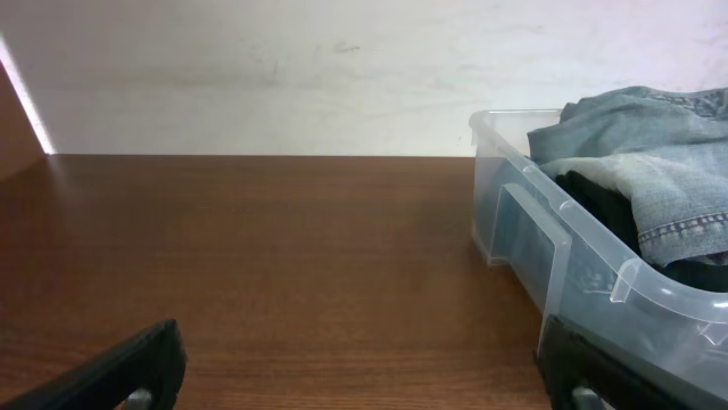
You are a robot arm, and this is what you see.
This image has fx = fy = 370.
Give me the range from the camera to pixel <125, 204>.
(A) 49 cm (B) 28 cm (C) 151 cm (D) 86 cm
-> (A)
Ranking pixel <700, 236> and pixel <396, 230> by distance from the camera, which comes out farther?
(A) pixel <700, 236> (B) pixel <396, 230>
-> (B)
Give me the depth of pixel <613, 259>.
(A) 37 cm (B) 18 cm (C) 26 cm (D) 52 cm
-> (B)
